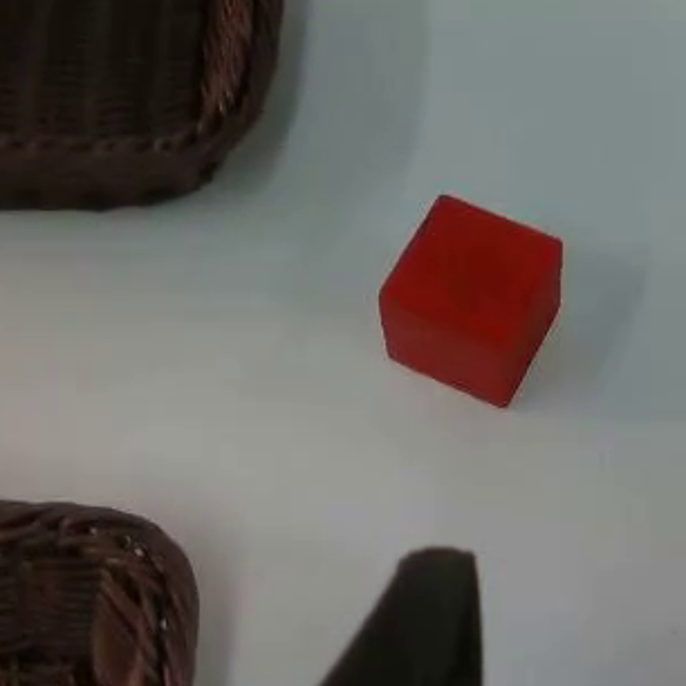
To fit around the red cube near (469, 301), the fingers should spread 6.1 centimetres.
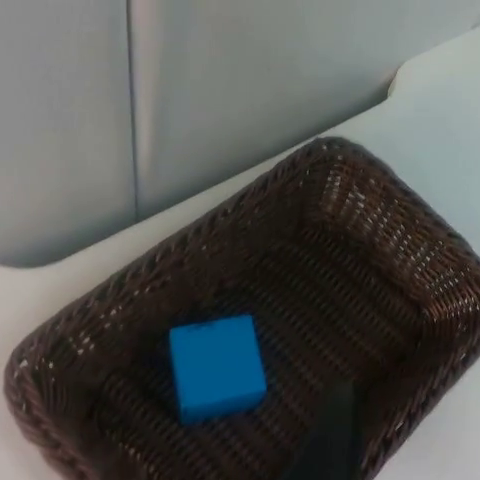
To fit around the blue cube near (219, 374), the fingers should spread 5.1 centimetres.
